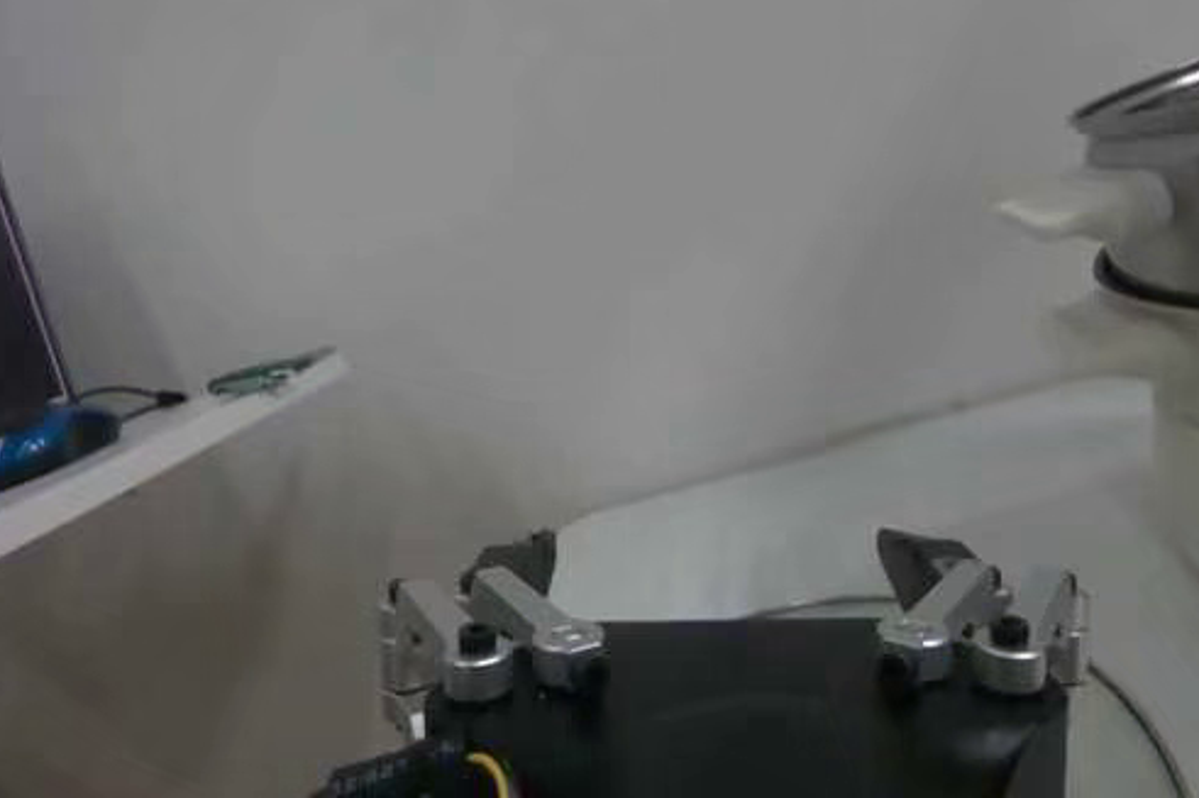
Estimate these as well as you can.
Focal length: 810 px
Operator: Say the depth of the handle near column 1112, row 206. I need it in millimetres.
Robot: Around 296 millimetres.
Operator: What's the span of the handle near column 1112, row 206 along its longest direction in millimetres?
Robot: Around 63 millimetres.
